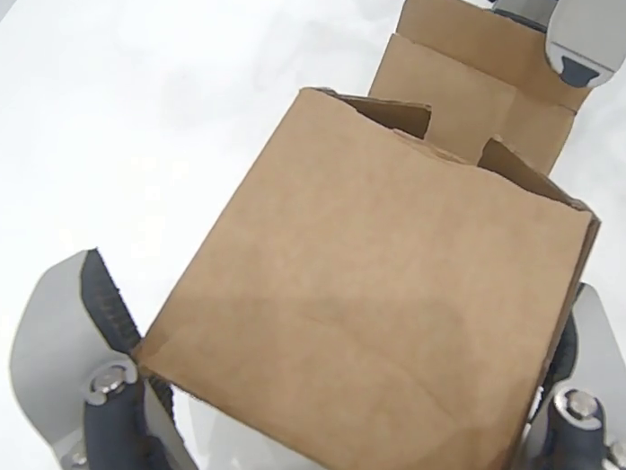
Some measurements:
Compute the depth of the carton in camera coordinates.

about 3.7 inches

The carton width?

about 3.2 inches

